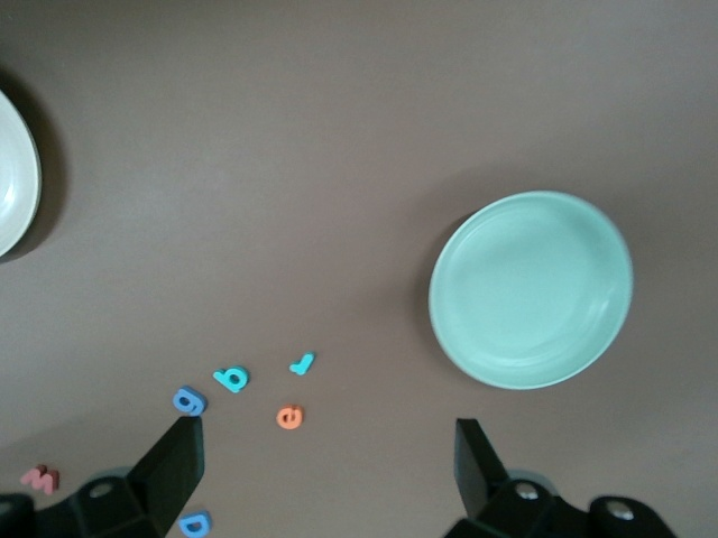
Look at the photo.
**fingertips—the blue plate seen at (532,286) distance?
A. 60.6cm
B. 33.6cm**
B. 33.6cm

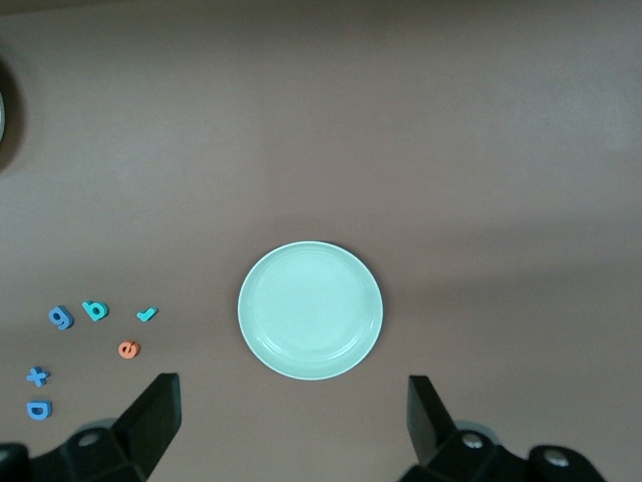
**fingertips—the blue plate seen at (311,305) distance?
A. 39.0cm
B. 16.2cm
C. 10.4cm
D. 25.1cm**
A. 39.0cm

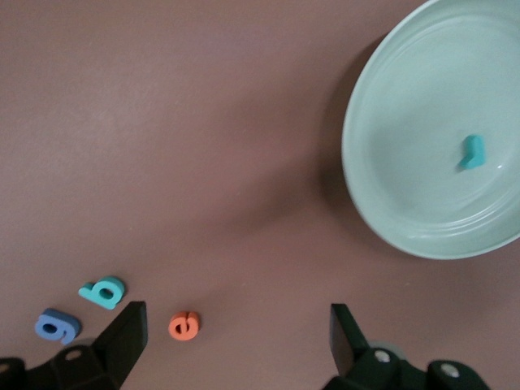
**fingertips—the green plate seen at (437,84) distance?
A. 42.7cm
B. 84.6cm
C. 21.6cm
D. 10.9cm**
C. 21.6cm

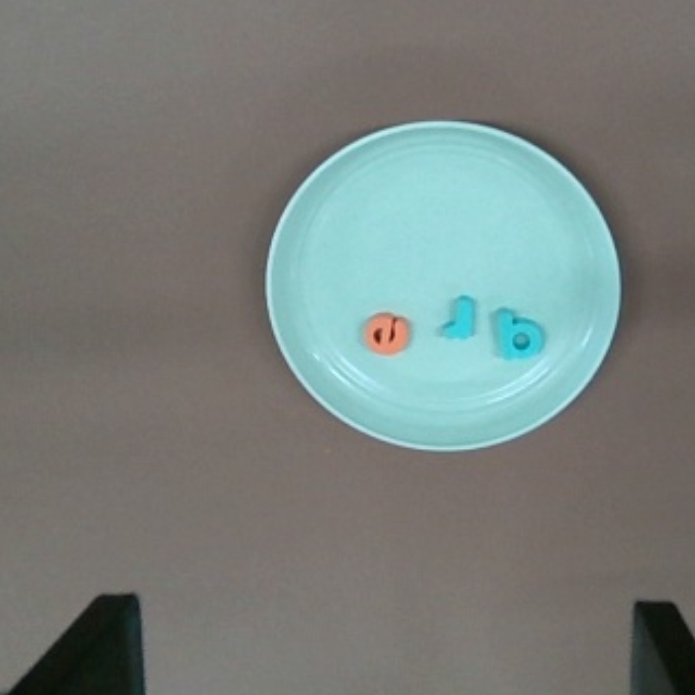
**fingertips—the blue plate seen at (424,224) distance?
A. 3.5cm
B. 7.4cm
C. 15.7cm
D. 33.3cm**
D. 33.3cm

